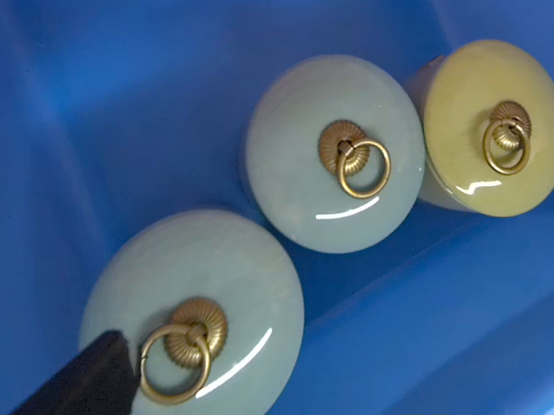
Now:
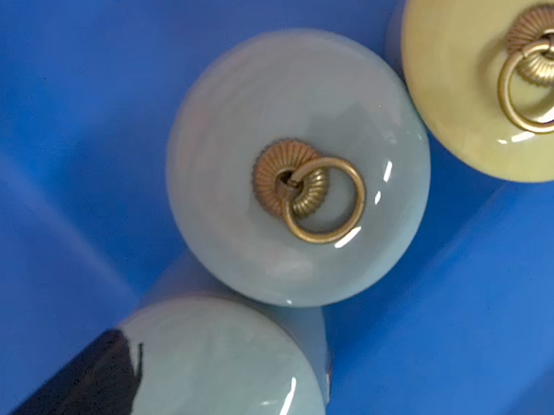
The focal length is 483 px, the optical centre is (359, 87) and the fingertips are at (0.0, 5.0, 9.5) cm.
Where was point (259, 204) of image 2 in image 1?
[319, 158]
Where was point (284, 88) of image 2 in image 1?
[351, 89]
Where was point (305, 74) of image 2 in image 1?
[365, 85]
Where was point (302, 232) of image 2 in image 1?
[346, 185]
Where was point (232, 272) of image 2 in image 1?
[278, 202]
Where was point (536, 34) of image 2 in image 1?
[508, 116]
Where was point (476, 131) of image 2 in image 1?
[461, 163]
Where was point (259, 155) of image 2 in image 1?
[328, 125]
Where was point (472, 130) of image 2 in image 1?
[459, 162]
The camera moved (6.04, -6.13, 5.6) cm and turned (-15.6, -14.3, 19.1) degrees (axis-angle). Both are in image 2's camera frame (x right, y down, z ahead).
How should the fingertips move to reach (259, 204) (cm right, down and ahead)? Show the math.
Same point in image 1: (319, 158)
Lens distortion: small
With the camera's turn undone = (319, 158) rotated by (15.6, 14.3, -19.1) degrees = (443, 16)
Shift in y = 16 - 204 = -188 px
Pixels from centre = 16 - 87 = -71 px
Depth = (focal length * move down - pixels from centre * move ahead) / shift = (483 * (-6.13) - (-71) * 5.6) / (-188) = (-2960.79 - (-397.6)) / (-188) = -2563.19 / (-188) = 13.6 cm
Right of the camera: about -2.8 cm
Down from the camera: about 3.1 cm
Offset = (right, down, depth) - fingertips = (-2.8, 3.1, 13.6) - (0.0, 5.0, 9.5) = (-2.8, -1.9, 4.1) cm
Between the fingers? no
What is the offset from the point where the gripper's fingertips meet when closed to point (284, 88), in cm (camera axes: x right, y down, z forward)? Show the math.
Same point in image 1: (351, 89)
Lens distortion: small
With the camera's turn undone = (351, 89) rotated by (15.6, 14.3, -19.1) degrees = (452, -64)
Shift in x = 452 - 284 = 168 px
Pixels from centre = 452 - 359 = 93 px
Depth = (focal length * move right - pixels from centre * move ahead) / shift = (483 * 6.04 - 93 * 5.6) / 168 = (2917.32 - 520.8) / 168 = 2396.52 / 168 = 14.3 cm
Right of the camera = (x - centre x) * depth / focal length = (284 - 359) * 14.3 / 483 = -2.2 cm
Down from the camera = (y - centre y) * depth / focal length = (88 - 87) * 14.3 / 483 = 0.0 cm
Offset = (right, down, depth) - fingertips = (-2.2, 0.0, 14.3) - (0.0, 5.0, 9.5) = (-2.2, -5.0, 4.8) cm
Between the fingers? no
